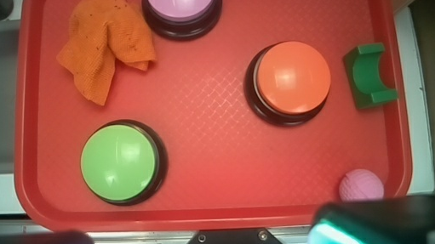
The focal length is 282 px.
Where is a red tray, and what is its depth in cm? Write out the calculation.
Position in the image: (206, 108)
Endpoints: (16, 97), (402, 81)
Apparent size = sqrt((402 - 16)**2 + (97 - 81)**2) = 386 px
Real size ~ 40.8 cm
Distance from the camera = focal length * real size / apparent size = 282 * 40.8 / 386 = 29.8 cm
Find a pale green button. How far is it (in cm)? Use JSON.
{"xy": [119, 162], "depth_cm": 25.0}
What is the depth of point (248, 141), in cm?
30.1
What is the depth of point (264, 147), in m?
0.30
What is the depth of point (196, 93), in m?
0.30
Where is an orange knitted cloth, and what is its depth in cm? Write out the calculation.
Position in the image: (105, 40)
Endpoints: (68, 70), (138, 14)
Apparent size = sqrt((138 - 68)**2 + (70 - 14)**2) = 90 px
Real size ~ 9.3 cm
Distance from the camera = focal length * real size / apparent size = 282 * 9.3 / 90 = 29.1 cm
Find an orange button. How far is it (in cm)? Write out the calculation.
Position in the image: (292, 78)
Endpoints: (266, 51), (320, 105)
Apparent size = sqrt((320 - 266)**2 + (105 - 51)**2) = 76 px
Real size ~ 7.4 cm
Distance from the camera = focal length * real size / apparent size = 282 * 7.4 / 76 = 27.5 cm
